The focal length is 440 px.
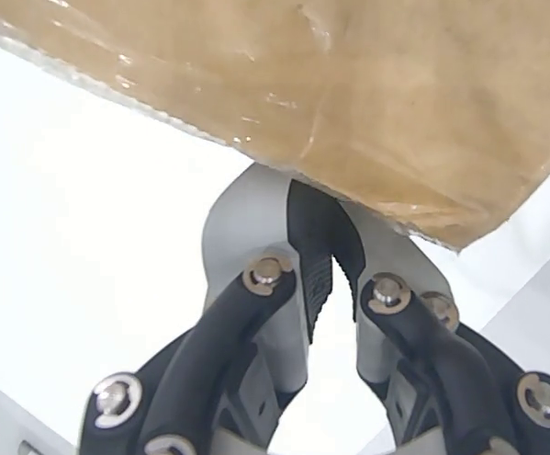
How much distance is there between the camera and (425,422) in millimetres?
76

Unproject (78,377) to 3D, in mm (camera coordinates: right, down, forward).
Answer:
(-184, 140, 452)

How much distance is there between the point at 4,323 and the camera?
462 mm

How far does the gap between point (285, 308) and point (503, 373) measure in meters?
0.042

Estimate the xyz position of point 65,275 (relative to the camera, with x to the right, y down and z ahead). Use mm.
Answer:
(-176, 39, 400)

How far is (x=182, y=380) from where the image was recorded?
3.00 inches

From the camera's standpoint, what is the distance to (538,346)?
895 millimetres

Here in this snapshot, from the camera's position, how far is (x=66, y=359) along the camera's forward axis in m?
0.448

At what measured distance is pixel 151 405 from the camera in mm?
75

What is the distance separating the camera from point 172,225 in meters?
0.334

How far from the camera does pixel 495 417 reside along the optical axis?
6.5 centimetres

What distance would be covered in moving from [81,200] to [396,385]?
32.5 centimetres

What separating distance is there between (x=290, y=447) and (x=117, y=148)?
27.7 centimetres

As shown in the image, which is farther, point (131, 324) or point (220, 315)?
point (131, 324)

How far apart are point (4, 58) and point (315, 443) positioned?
380mm

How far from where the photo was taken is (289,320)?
92 mm

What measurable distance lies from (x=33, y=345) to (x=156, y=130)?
10.90 inches

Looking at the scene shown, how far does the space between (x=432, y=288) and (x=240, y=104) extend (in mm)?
58

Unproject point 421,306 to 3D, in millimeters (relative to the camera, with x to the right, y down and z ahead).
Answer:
(29, 16, 87)
